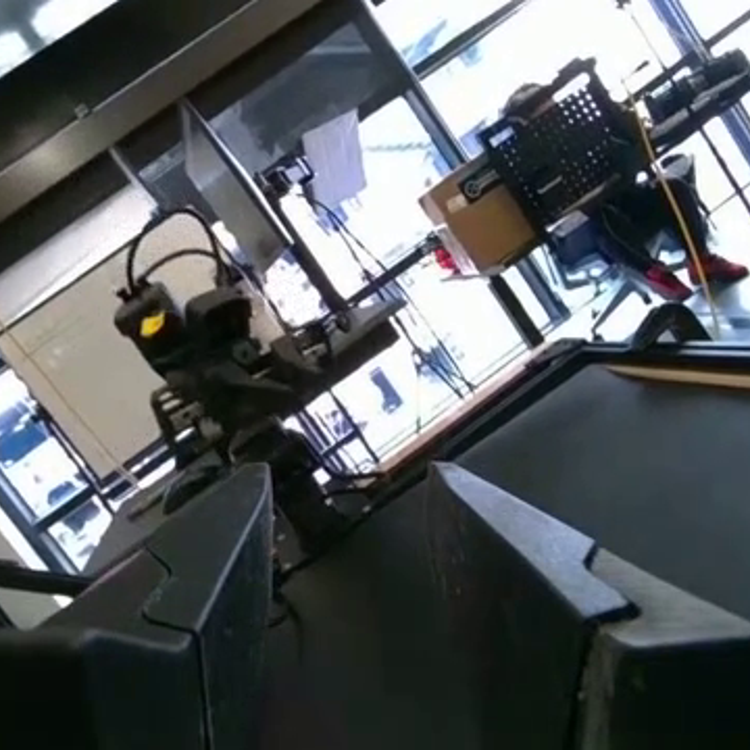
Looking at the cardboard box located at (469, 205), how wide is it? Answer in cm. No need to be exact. 27
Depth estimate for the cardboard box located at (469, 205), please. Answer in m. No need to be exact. 2.38
